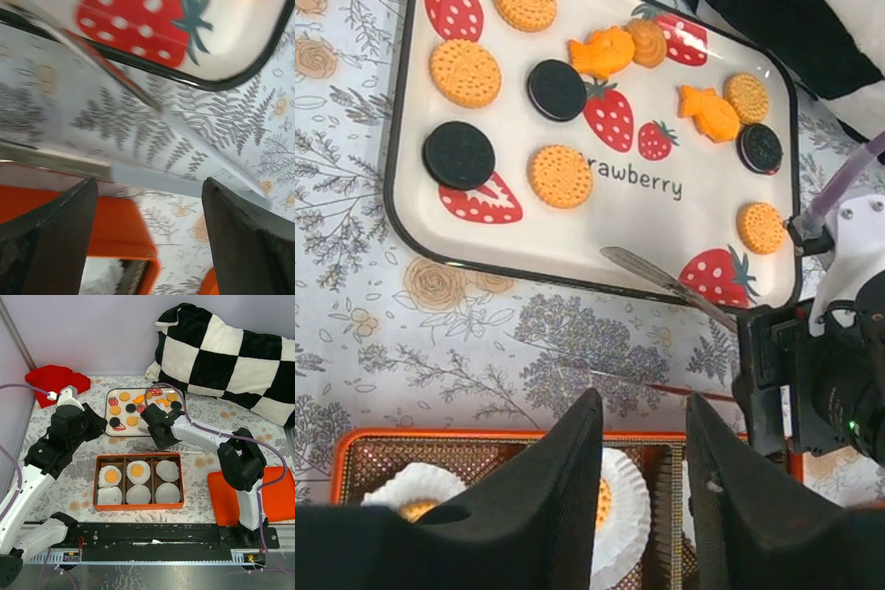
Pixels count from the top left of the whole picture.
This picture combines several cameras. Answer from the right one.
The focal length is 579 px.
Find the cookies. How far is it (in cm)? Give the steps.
Pixel: (561, 176)
Edge pixels: (528, 177), (593, 177)
Span in the image = 593 - 528 = 65 px
Actual span ~ 5.0 cm
Distance = focal length * actual span / span in the image = 579 * 5.0 / 65 = 44.5 cm
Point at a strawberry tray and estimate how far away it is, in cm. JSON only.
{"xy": [673, 221], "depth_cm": 48.5}
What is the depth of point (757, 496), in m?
0.080
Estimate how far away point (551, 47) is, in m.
0.450
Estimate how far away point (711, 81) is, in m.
0.529
